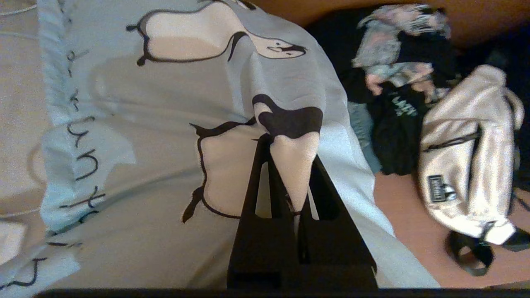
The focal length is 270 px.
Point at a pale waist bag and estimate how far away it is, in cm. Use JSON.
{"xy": [473, 121], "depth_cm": 41.3}
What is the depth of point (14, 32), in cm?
37.1
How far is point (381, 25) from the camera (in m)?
0.419
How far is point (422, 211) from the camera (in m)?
0.503
